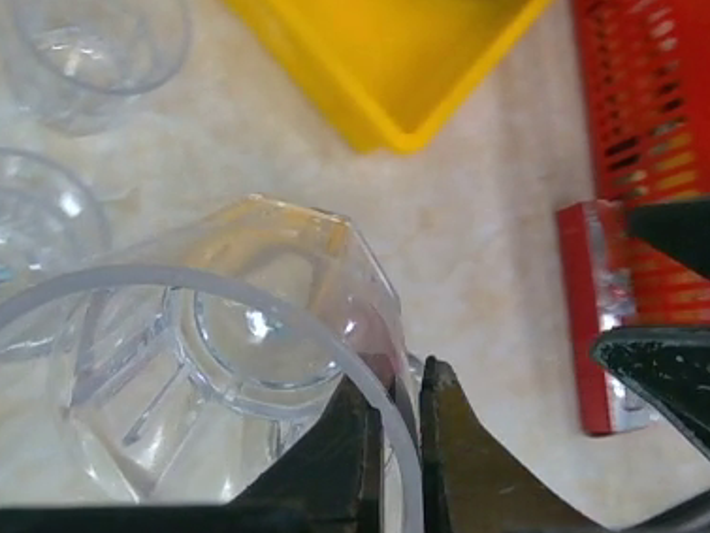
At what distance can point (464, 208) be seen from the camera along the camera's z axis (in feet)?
1.870

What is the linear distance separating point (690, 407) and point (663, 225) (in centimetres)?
10.1

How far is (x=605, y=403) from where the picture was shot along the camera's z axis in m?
0.567

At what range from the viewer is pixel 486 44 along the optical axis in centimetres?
54.4

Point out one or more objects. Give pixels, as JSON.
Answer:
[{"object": "clear glass", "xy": [225, 339]}]

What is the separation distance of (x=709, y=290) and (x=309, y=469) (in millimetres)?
521

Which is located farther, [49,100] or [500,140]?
[500,140]

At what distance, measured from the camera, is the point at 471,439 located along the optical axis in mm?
99

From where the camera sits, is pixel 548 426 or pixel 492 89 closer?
pixel 548 426

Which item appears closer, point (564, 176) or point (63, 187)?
point (63, 187)

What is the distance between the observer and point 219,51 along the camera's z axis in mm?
492

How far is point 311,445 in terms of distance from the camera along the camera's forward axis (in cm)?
9.8

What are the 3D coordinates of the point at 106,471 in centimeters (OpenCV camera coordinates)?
(-6.1, 5.1, 18.5)

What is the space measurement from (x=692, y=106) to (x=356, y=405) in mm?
526

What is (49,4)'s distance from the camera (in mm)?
443

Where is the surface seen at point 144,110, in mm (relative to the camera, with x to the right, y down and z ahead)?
(-128, -95, 459)

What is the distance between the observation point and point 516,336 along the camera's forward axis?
1.878 feet

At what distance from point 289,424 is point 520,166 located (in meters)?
0.457
